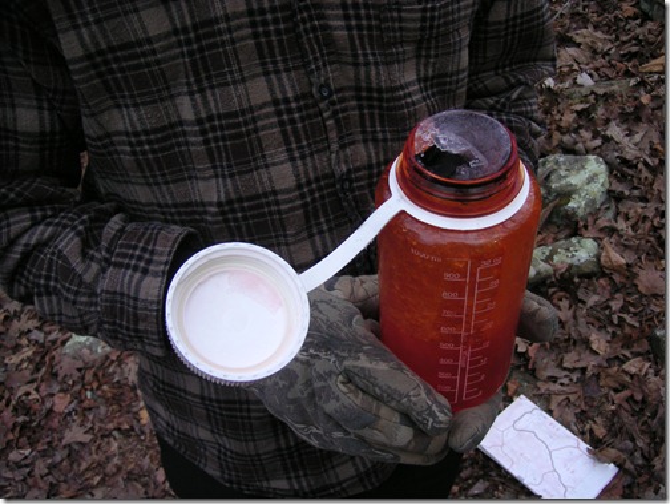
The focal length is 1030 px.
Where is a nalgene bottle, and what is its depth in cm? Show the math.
Position in the image: (457, 254)
Edge pixels: (452, 406), (463, 111)
Size in pixels = sqrt((463 - 452)**2 + (406 - 111)**2) = 295 px
Real size ~ 16.3 cm
Depth = focal length * real size / size in pixels = 1030 * 16.3 / 295 = 56.9 cm
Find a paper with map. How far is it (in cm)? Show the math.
Position in the image: (544, 454)
Edge pixels: (493, 423), (601, 490)
Size in pixels = sqrt((601 - 493)**2 + (490 - 423)**2) = 127 px
Real size ~ 14.9 cm
Depth = focal length * real size / size in pixels = 1030 * 14.9 / 127 = 120.8 cm
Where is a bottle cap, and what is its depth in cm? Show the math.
Position in the image: (237, 313)
Edge pixels: (166, 311), (309, 314)
Size in pixels = sqrt((309 - 166)**2 + (314 - 311)**2) = 143 px
Real size ~ 7.9 cm
Depth = focal length * real size / size in pixels = 1030 * 7.9 / 143 = 56.9 cm
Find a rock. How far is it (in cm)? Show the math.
Position in the image: (573, 186)
Edge pixels: (551, 220), (593, 156)
Size in pixels = sqrt((593 - 551)**2 + (220 - 156)**2) = 77 px
Real size ~ 11.1 cm
Depth = focal length * real size / size in pixels = 1030 * 11.1 / 77 = 148.5 cm
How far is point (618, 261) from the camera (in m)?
1.42
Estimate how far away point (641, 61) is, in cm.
177.5
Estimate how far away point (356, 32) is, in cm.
66.6
